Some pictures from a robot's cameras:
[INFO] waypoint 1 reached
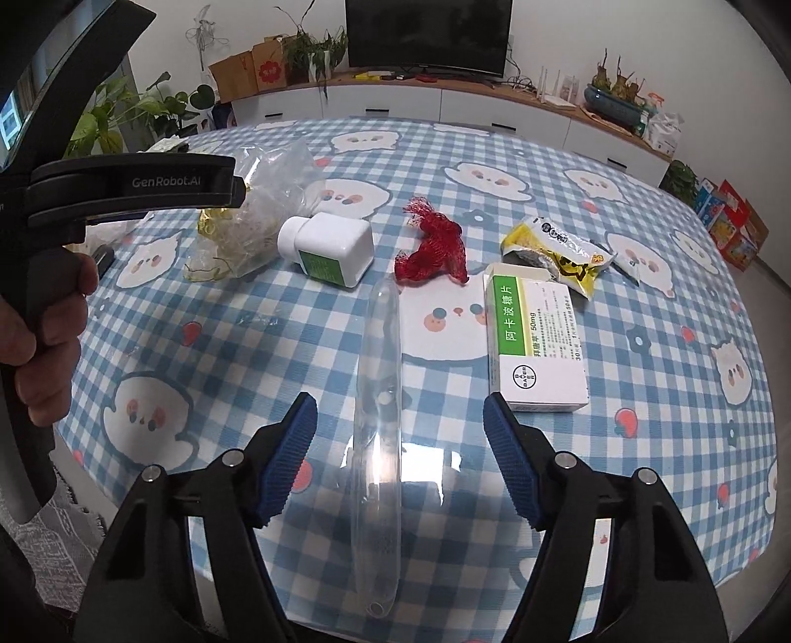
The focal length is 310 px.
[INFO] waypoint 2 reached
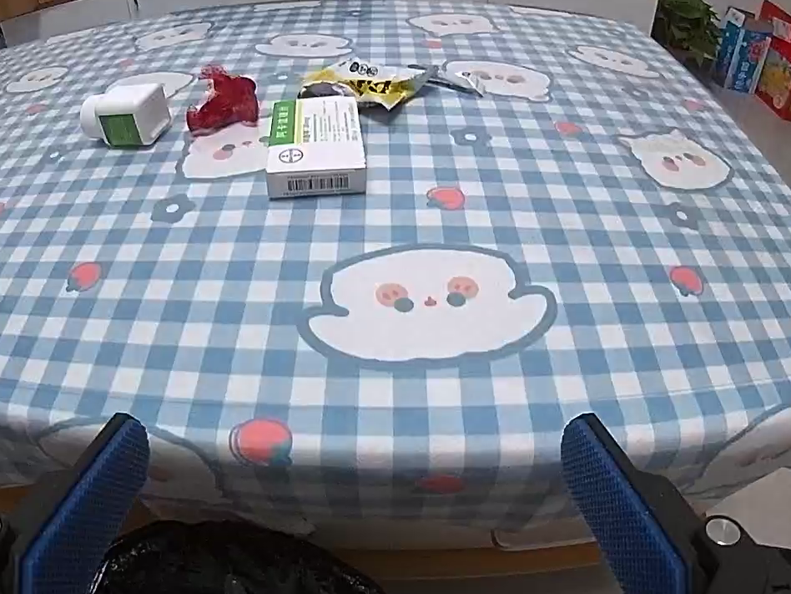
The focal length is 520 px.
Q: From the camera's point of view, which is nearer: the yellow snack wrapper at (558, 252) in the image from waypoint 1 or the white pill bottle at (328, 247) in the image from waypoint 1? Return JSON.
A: {"answer": "white pill bottle"}
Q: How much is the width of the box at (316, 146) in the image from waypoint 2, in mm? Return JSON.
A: {"answer_mm": 60}
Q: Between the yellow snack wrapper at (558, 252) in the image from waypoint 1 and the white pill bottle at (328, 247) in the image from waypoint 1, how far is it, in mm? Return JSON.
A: {"answer_mm": 197}
